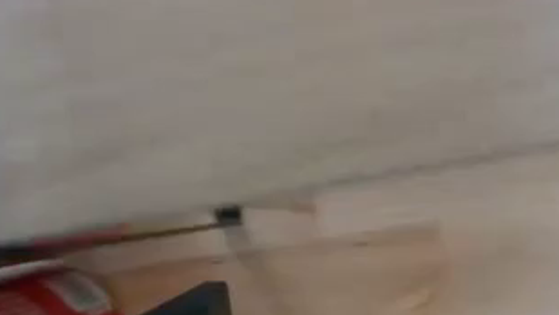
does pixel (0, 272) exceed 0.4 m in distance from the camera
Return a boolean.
False
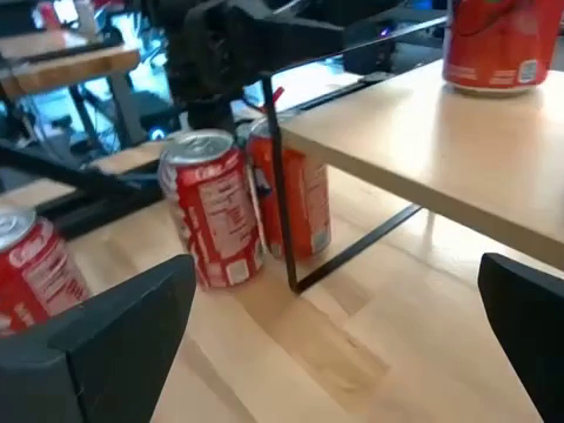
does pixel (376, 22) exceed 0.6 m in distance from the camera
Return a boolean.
False
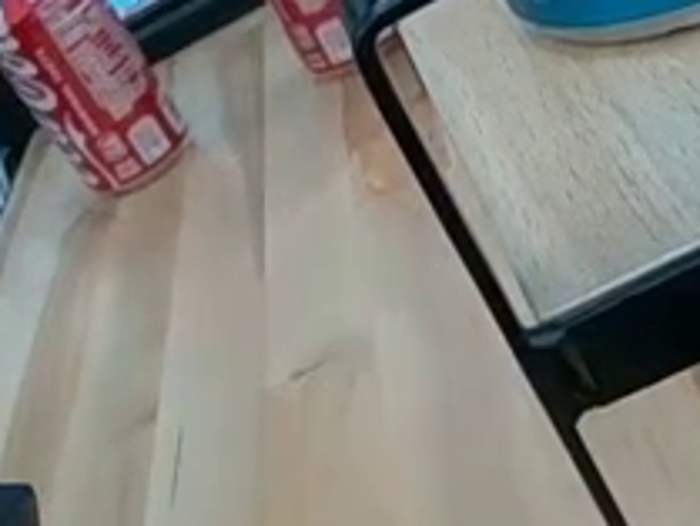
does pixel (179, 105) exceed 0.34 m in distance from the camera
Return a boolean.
True
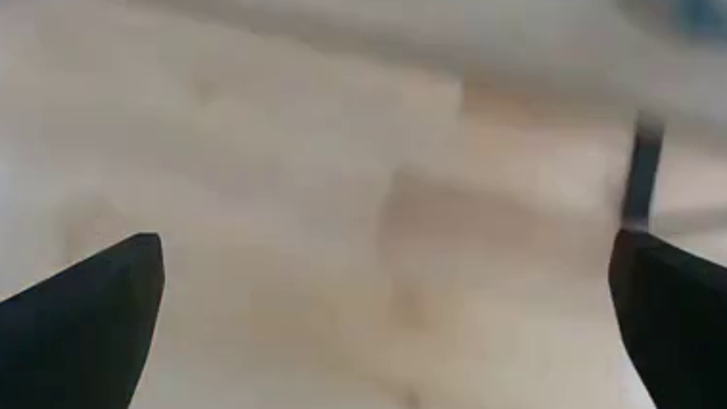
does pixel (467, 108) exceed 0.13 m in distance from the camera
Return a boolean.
True
